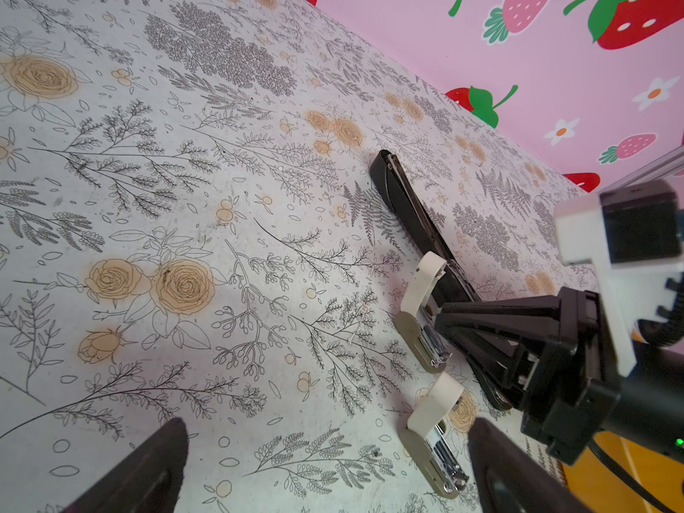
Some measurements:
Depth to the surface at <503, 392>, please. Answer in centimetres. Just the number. 21.6
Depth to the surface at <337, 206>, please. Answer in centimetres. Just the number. 30.3
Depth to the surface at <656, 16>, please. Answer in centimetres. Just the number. 51.0
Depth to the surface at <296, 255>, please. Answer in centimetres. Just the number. 25.4
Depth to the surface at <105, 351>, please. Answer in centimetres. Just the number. 16.1
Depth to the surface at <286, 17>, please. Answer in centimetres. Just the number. 41.1
